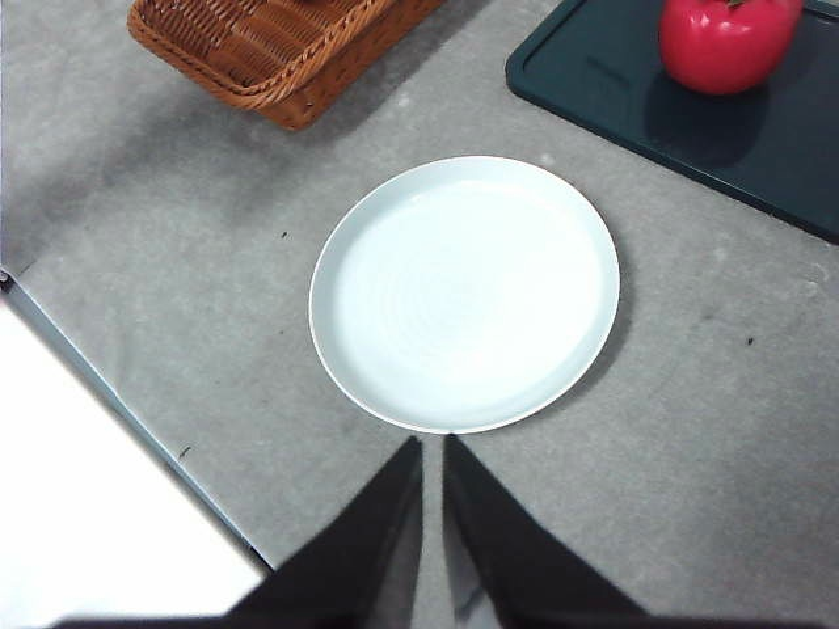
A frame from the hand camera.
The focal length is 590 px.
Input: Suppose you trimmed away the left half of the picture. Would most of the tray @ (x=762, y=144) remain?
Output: Yes.
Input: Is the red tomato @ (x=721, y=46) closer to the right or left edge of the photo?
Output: Right.
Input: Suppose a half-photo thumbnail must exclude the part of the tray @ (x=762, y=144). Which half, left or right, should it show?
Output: Left.
